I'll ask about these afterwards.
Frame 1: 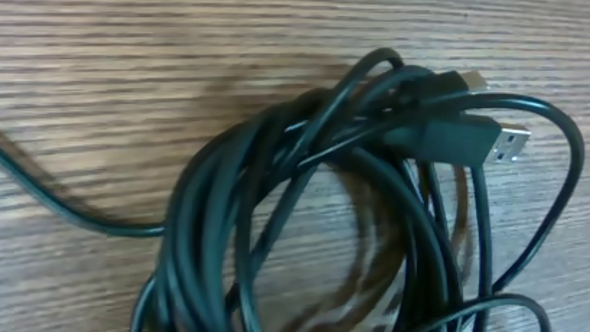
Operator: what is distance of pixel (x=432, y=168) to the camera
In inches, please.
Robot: 6.0
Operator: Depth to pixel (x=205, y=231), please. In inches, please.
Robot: 4.1
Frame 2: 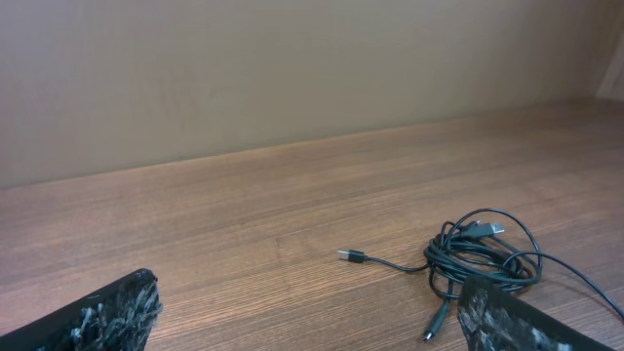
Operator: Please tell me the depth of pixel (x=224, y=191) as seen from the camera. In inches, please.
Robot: 19.1
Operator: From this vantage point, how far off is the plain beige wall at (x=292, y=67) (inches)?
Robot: 23.2
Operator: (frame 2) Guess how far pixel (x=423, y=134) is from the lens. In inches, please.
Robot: 26.1
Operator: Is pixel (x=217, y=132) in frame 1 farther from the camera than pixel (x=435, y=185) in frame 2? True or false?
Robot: false
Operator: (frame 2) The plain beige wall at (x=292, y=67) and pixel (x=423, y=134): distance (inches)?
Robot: 11.8
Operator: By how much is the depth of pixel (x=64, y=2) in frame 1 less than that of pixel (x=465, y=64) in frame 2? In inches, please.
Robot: 23.2
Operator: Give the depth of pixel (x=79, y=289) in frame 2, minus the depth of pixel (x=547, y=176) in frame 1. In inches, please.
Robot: 5.6
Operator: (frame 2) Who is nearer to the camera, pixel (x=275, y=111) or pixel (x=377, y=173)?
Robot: pixel (x=377, y=173)
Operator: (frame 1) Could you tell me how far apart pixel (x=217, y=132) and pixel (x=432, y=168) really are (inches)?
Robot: 2.8
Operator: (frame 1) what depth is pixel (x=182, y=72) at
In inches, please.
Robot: 4.9
